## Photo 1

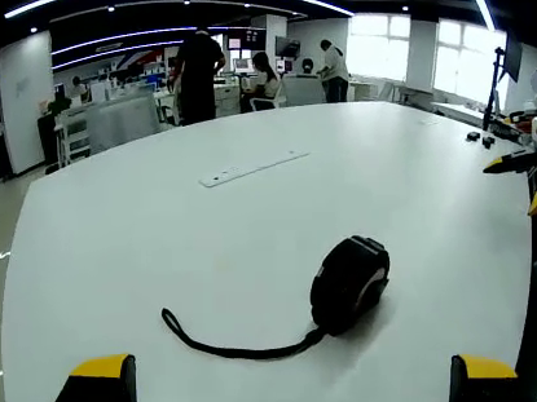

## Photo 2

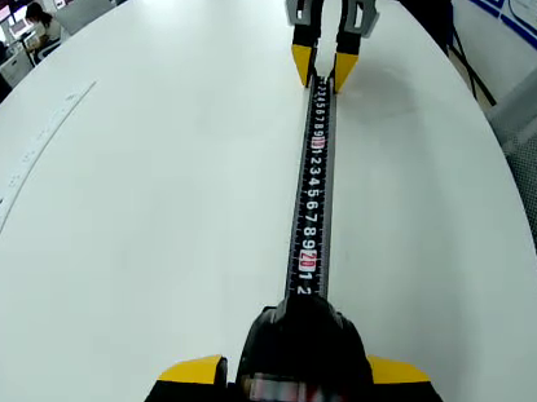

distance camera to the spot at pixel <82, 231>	19.5 centimetres
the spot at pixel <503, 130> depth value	23.7 centimetres
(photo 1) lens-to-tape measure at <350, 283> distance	21.4 centimetres
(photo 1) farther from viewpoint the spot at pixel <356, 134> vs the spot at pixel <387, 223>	The spot at pixel <356, 134>
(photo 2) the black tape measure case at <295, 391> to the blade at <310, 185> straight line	14.4 centimetres
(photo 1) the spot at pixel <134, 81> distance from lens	511.8 centimetres
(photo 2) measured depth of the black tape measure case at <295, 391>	6.2 centimetres
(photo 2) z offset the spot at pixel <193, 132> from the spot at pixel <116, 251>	6.4 centimetres
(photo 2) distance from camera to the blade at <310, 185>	18.9 centimetres
